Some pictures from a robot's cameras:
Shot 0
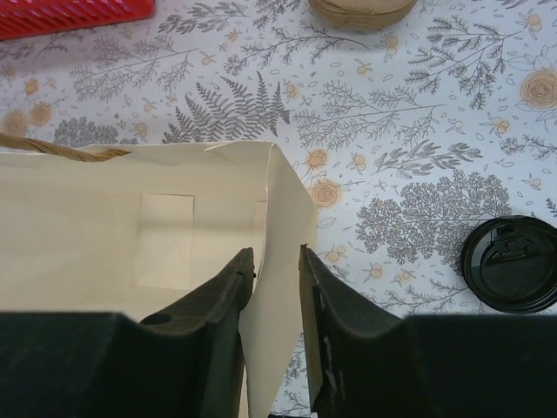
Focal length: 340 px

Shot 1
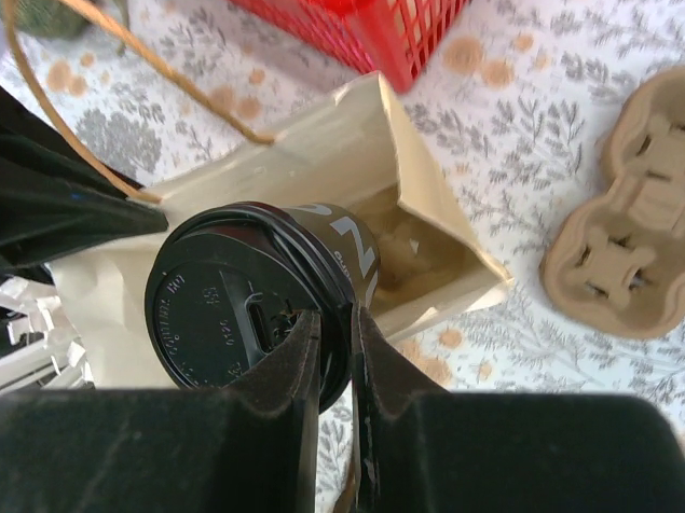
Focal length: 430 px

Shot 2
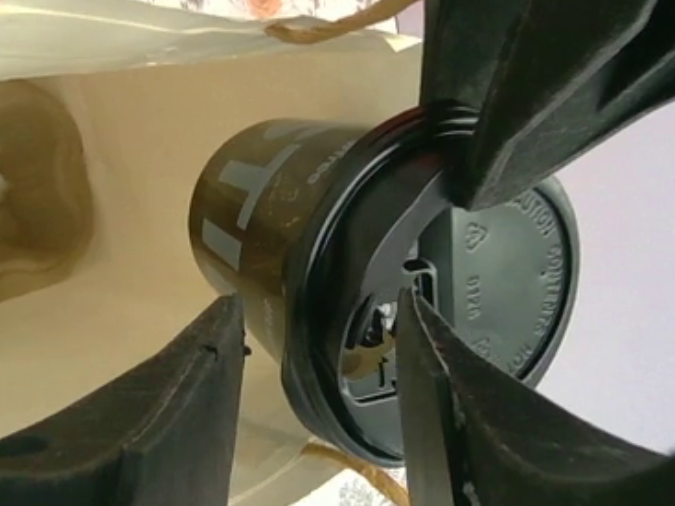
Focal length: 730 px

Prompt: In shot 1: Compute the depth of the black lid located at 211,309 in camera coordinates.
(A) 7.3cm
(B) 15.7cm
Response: (B) 15.7cm

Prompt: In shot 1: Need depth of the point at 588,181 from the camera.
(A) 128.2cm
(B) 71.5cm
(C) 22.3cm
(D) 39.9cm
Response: (D) 39.9cm

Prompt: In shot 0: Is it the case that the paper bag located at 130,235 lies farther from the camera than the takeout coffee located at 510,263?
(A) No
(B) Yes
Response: (B) Yes

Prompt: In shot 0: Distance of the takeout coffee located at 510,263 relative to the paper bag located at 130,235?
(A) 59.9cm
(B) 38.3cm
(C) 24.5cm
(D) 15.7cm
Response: (B) 38.3cm

